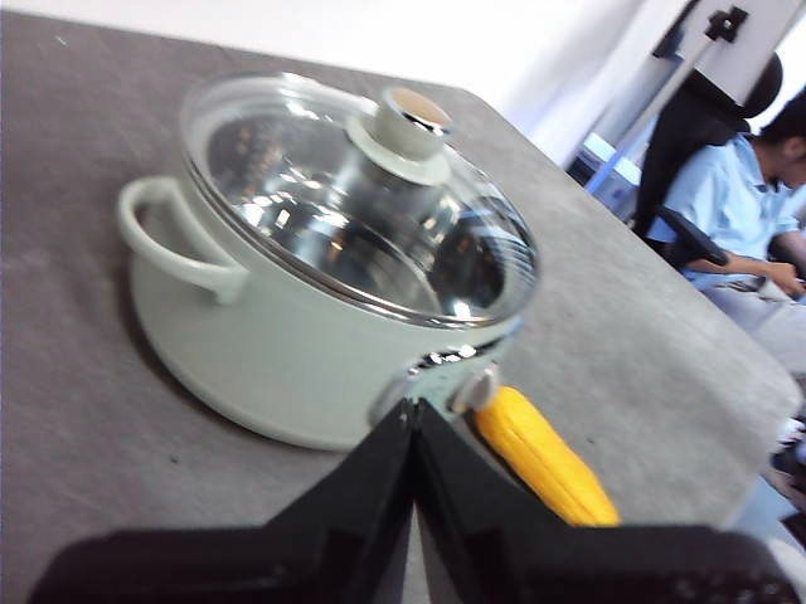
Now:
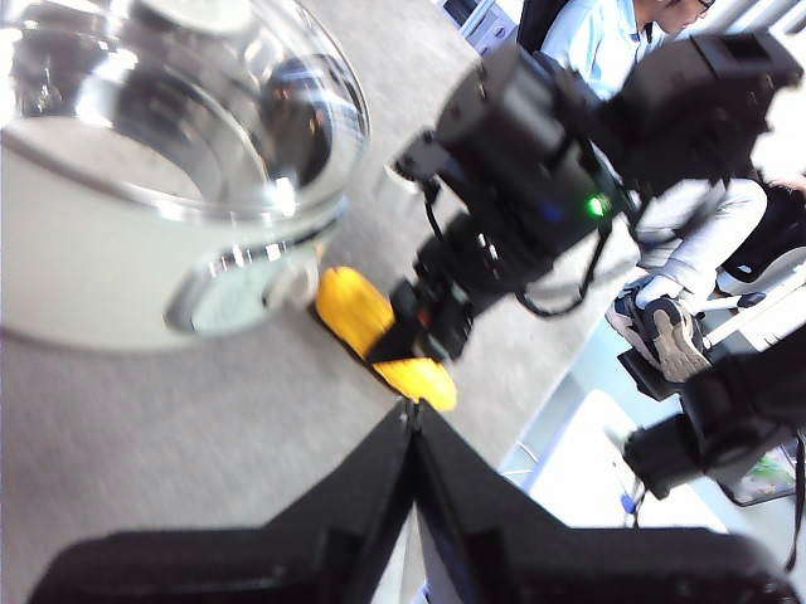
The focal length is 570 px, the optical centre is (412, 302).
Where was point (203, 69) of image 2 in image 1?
[394, 226]
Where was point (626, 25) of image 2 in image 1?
[751, 178]
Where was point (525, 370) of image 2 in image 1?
[693, 507]
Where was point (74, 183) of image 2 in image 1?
[334, 294]
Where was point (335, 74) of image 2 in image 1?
[503, 214]
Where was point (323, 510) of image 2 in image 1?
on the gripper
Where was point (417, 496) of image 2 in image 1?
on the gripper
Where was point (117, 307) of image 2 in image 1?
[338, 403]
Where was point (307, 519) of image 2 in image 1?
on the gripper
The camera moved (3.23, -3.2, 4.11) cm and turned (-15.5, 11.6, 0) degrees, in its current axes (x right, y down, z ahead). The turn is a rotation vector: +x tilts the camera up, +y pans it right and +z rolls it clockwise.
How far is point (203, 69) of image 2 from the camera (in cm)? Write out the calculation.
Same point in image 1: (394, 226)
Lens distortion: small
Corrected for the turn = (394, 226) rotated by (15.5, -11.6, 0) degrees = (269, 54)
Shift in x = 269 - 203 = 66 px
Pixels from centre = 269 - 412 = -143 px
Depth = (focal length * move right - pixels from centre * move ahead) / shift = (570 * 3.23 - (-143) * 4.11) / 66 = (1841.1 - (-587.73)) / 66 = 2428.83 / 66 = 36.8 cm
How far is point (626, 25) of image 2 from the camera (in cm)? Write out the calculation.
Same point in image 1: (751, 178)
Lens distortion: small
Corrected for the turn = (751, 178) rotated by (15.5, -11.6, 0) degrees = (633, 23)
Shift in x = 633 - 626 = 7 px, too small to triangulate
Estimated depth ≈ 160.3 cm
